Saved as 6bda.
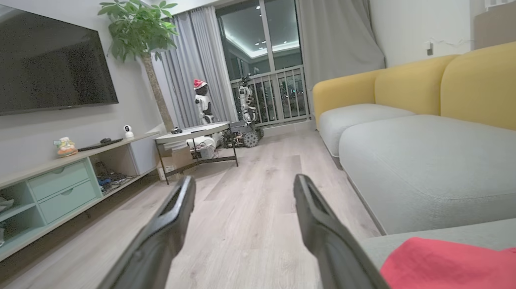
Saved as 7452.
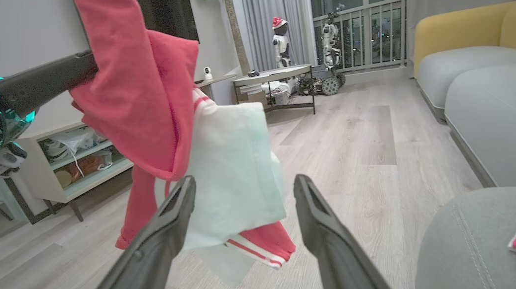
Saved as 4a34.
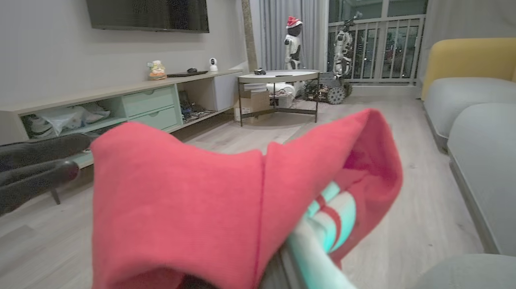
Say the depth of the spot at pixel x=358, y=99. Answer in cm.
approximately 324 cm
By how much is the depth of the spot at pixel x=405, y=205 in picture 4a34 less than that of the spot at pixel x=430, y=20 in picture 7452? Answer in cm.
124 cm
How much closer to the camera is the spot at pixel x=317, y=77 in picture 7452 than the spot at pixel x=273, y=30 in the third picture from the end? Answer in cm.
65 cm
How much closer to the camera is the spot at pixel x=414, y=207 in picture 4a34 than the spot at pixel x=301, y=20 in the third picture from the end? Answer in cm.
240 cm
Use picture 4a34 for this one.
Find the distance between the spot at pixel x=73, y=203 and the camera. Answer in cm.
approximately 124 cm
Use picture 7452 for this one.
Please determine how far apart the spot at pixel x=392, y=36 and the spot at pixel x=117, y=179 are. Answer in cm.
approximately 364 cm
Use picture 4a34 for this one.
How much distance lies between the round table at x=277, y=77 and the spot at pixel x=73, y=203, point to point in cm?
approximately 172 cm
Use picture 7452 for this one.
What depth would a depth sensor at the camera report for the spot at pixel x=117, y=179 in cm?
approximately 181 cm
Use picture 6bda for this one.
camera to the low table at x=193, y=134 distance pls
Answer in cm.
approximately 225 cm
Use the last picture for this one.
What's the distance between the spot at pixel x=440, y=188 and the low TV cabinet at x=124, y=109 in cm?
approximately 179 cm
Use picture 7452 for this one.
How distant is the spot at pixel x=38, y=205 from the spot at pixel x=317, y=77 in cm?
approximately 299 cm
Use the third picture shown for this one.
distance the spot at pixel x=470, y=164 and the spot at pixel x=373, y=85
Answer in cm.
approximately 266 cm
